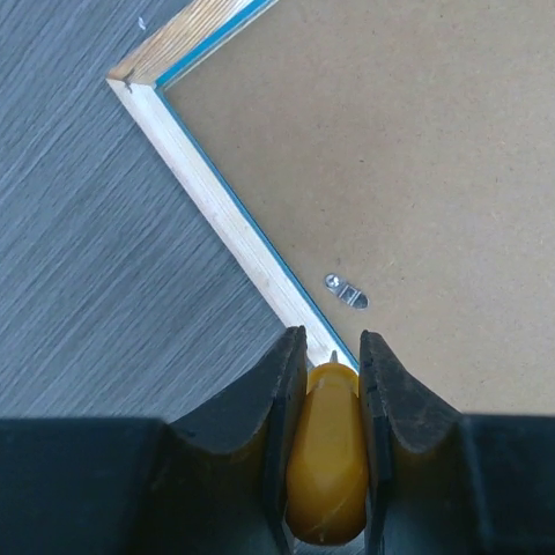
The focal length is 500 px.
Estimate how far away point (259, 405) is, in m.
0.088
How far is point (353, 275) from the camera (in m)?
0.232
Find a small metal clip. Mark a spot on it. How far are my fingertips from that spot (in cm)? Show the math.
Where the fingertips would meet: pixel (330, 340), depth ~ 14.9 cm
Small metal clip: pixel (350, 295), depth ~ 23.4 cm
Ahead = object depth - fingertip depth = 23.4 - 14.9 = 8.5 cm
Right of the fingertips ~ 0.8 cm
Down from the fingertips ~ -1.1 cm
Total distance = sqrt(ahead**2 + right**2 + down**2) = sqrt(8.5**2 + 0.8**2 + (-1.1)**2) = 8.6 cm
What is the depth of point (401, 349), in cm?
23.7
